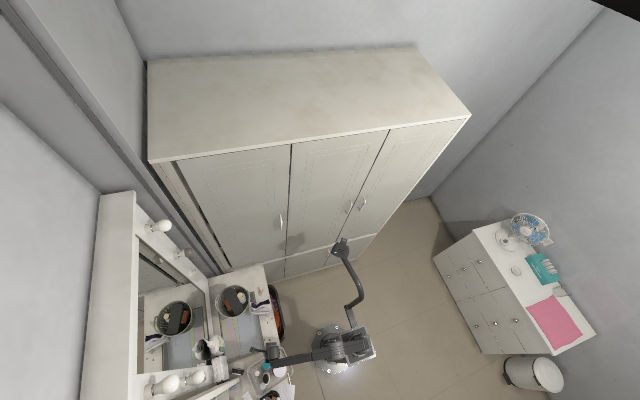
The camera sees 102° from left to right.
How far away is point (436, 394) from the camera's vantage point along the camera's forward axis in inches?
90.64

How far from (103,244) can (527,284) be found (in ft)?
8.846

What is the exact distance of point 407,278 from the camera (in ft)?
9.244

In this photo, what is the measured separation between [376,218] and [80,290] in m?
1.611

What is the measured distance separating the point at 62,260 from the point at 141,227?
0.294m

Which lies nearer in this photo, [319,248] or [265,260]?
[265,260]

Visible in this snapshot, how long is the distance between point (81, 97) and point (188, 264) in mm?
1039

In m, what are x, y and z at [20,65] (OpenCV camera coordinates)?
(-0.594, -0.267, 0.514)

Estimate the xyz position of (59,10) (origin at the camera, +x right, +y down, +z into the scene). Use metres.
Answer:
(-0.536, -0.390, 0.534)

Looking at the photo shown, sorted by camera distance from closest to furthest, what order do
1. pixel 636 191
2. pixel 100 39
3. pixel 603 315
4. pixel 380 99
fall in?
1. pixel 100 39
2. pixel 380 99
3. pixel 636 191
4. pixel 603 315

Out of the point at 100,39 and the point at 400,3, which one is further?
the point at 400,3

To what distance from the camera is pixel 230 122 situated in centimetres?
92.6

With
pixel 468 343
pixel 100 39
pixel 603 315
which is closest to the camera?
pixel 100 39

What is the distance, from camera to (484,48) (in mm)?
1548

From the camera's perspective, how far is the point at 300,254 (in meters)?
2.069

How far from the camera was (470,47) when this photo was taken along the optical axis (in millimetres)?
1508

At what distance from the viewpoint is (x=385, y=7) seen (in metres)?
1.163

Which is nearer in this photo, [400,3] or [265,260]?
[400,3]

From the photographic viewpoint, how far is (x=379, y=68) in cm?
122.8

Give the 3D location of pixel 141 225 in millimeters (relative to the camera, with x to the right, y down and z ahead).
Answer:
(-641, 92, 931)

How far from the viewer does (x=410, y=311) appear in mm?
2642

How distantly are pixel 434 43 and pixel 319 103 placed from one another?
0.858m

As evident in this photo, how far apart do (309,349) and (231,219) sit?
1.700 m
